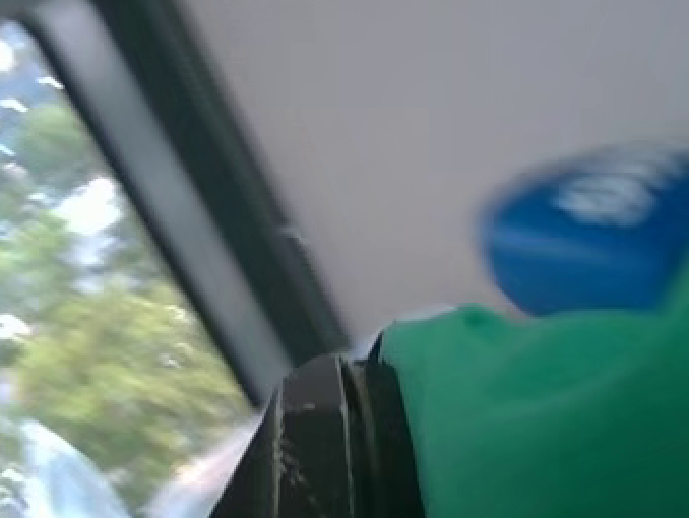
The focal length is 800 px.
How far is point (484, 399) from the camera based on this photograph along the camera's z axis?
0.238 ft

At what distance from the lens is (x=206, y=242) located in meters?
0.81

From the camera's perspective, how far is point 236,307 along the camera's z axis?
835 mm

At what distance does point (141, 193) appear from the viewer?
2.603 feet

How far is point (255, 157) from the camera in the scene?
2.492 feet

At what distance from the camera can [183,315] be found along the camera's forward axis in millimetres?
860

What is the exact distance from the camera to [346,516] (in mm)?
61

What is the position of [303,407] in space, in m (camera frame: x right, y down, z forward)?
(-0.004, 0.014, 0.073)

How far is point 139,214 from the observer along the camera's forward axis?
805 mm

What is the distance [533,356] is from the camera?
0.08 m
